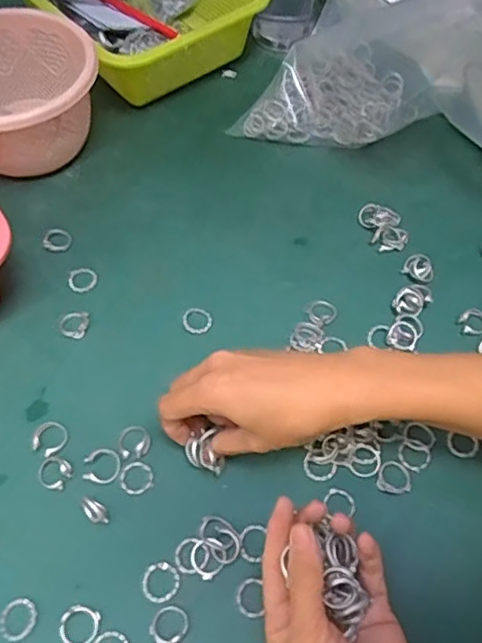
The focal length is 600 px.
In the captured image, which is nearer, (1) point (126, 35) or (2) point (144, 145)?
(2) point (144, 145)

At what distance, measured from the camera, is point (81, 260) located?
1.622 feet

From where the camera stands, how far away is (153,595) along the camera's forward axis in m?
0.358

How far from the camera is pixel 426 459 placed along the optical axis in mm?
400

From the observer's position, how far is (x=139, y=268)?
492 mm

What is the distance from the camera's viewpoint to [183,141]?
1.861 feet

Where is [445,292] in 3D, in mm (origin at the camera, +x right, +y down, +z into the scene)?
(162, -23, 470)

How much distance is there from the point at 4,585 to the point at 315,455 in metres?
0.209

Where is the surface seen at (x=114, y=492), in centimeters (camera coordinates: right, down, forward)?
(-8.3, 11.2, 39.2)

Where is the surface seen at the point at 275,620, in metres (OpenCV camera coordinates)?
(0.019, 0.161, 0.320)

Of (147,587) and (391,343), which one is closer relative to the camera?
(147,587)

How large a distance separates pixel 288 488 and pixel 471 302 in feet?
0.687

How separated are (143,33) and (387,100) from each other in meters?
0.266

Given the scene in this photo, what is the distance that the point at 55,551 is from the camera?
1.220ft

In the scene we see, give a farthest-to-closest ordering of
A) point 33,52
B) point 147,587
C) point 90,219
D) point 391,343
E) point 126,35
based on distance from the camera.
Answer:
1. point 126,35
2. point 33,52
3. point 90,219
4. point 391,343
5. point 147,587

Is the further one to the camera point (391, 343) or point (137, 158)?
point (137, 158)

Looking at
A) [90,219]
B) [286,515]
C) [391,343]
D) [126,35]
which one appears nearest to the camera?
[286,515]

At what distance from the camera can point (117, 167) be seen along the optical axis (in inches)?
21.88

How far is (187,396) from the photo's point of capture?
0.353 meters

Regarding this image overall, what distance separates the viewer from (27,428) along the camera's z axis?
418 mm

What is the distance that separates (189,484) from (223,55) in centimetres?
45.8

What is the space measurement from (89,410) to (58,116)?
0.247 m

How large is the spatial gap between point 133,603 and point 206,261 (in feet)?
0.860
